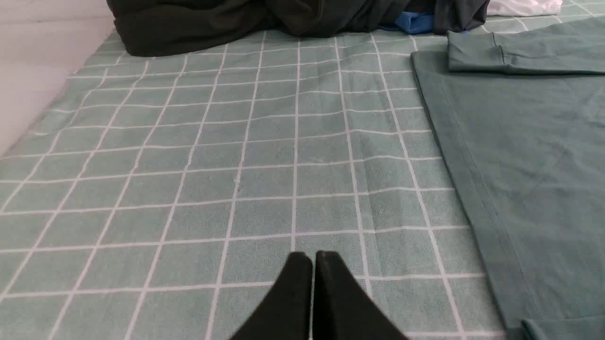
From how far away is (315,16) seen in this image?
0.54m

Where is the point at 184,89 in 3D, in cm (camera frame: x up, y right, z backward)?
(9.6, -13.5, -47.8)

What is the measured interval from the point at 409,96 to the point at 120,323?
1.063ft

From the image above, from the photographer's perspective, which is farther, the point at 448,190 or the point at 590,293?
the point at 448,190

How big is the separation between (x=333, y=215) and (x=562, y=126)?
0.734 ft

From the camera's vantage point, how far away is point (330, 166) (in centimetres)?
35.4

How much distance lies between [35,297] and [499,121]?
0.39 m

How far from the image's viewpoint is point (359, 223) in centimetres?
30.2

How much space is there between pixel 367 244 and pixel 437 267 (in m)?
0.05

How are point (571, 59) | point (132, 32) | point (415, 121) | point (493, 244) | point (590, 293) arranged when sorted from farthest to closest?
point (132, 32)
point (571, 59)
point (415, 121)
point (493, 244)
point (590, 293)

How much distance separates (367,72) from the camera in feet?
1.57

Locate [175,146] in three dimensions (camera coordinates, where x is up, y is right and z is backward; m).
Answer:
(0.027, -0.120, -0.394)

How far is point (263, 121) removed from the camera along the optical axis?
0.41 meters

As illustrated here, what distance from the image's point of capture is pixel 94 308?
26.4 cm

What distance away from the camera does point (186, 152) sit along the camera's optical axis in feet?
1.26

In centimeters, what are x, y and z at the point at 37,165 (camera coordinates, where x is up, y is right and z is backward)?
(0.8, -24.1, -38.6)

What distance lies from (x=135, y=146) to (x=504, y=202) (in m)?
0.32

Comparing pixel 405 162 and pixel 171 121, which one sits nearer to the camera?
pixel 405 162

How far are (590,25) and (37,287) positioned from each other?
637mm

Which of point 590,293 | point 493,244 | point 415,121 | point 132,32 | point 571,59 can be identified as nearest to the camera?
point 590,293

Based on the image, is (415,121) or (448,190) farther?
(415,121)

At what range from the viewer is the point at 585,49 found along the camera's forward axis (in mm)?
478

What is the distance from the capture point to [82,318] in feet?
0.85
